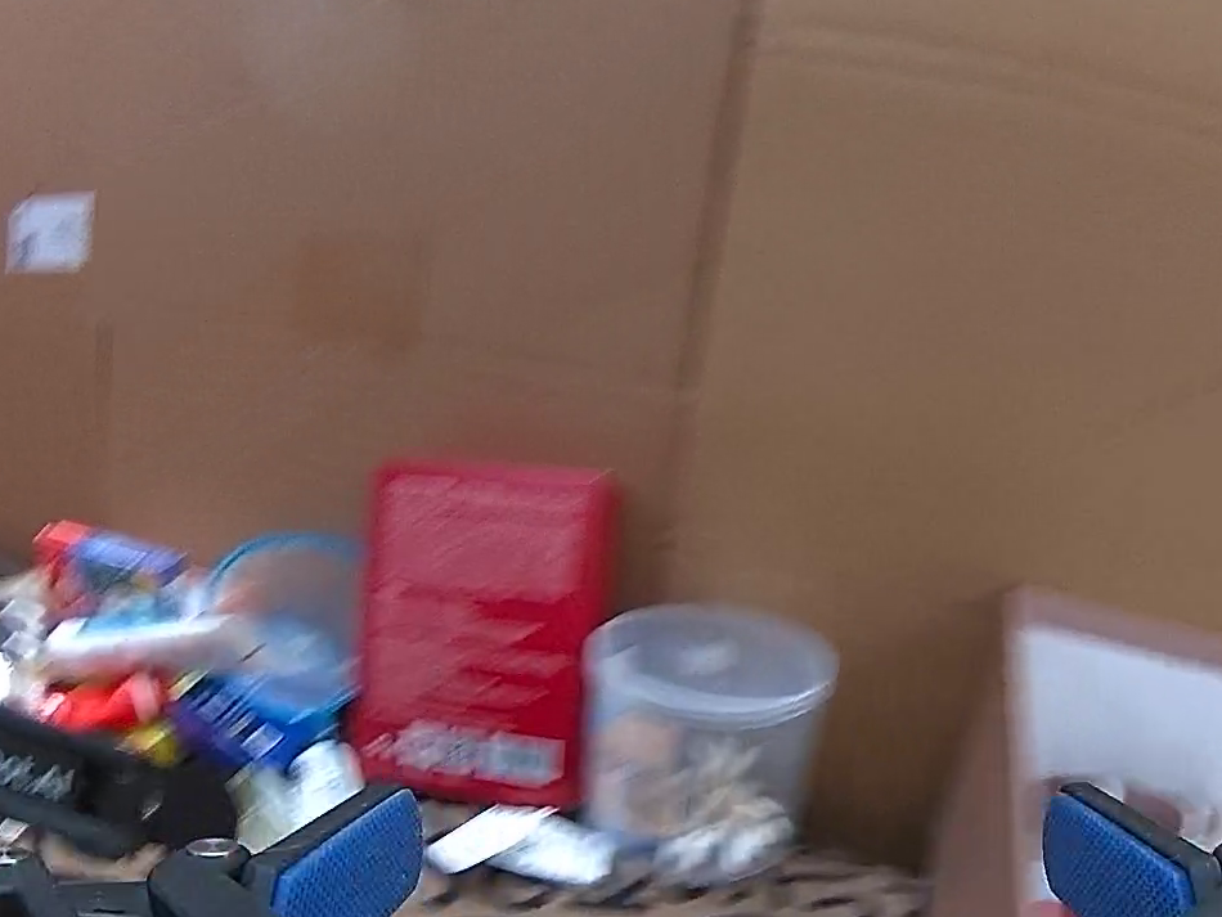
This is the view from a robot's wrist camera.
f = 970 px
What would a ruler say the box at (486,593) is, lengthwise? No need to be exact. About 14 cm
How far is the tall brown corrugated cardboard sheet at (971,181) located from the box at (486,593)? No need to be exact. About 25 cm
